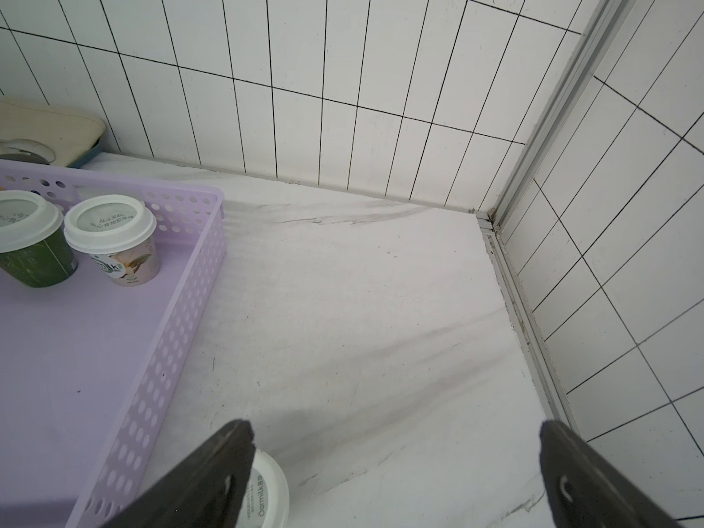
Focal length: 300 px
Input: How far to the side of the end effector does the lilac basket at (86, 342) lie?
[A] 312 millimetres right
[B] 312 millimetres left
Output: [B] 312 millimetres left
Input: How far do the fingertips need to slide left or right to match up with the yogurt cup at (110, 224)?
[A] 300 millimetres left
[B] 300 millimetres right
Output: [A] 300 millimetres left
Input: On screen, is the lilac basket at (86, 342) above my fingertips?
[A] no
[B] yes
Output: [B] yes
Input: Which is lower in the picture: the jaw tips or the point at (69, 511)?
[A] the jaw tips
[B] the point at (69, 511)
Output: [B] the point at (69, 511)
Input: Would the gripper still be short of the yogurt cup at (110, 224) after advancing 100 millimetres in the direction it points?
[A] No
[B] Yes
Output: [B] Yes
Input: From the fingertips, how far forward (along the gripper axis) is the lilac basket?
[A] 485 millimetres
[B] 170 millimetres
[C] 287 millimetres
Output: [B] 170 millimetres
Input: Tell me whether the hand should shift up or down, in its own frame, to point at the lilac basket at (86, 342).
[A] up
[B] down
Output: [B] down
